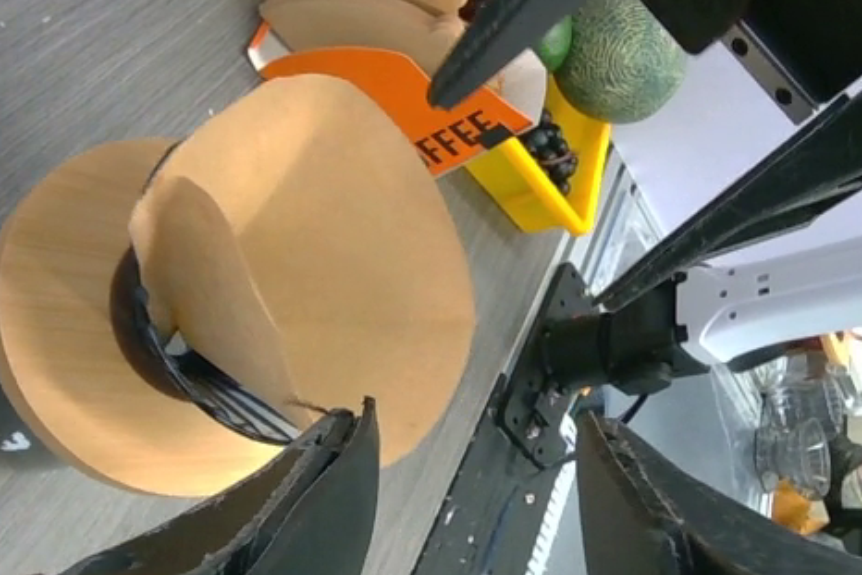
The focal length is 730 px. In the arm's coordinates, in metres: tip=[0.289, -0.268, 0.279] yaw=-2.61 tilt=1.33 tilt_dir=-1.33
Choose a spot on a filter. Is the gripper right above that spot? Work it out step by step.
Filter: pixel (333, 241)
Where the gripper would land: (177, 476)
Error right in the picture ≈ 0.024 m
Error up in the picture ≈ 0.075 m
Picture right, in the arm's axes = (cos(yaw), sin(yaw)) = (cos(-2.61), sin(-2.61)) = (-0.862, -0.507)
Picture up, in the arm's axes = (-sin(yaw), cos(yaw)) = (0.507, -0.862)
Move = error right · picture right + error up · picture up = 0.024 · (-0.862, -0.507) + 0.075 · (0.507, -0.862) = (0.017, -0.077) m
Goal = tip + move = (0.289, -0.268) + (0.017, -0.077) = (0.306, -0.345) m
Distance to move = √(0.017² + (-0.077)²) = 0.079 m
Lined up (within 0.02 m)? 0.079 ≥ 0.02, so no
